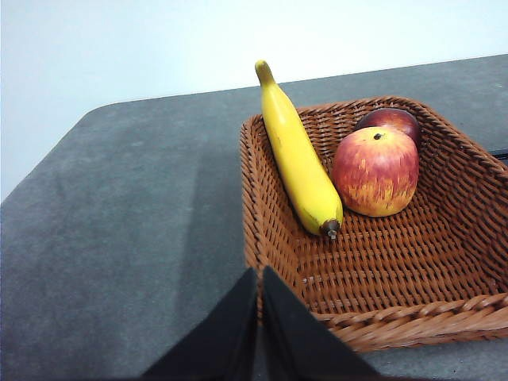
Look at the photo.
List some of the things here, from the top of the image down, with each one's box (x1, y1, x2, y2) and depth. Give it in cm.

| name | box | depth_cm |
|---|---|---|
| yellow banana | [255, 60, 343, 239] | 28.0 |
| brown wicker basket | [241, 96, 508, 352] | 25.7 |
| red apple | [355, 108, 420, 148] | 33.2 |
| red apple | [332, 127, 419, 217] | 27.9 |

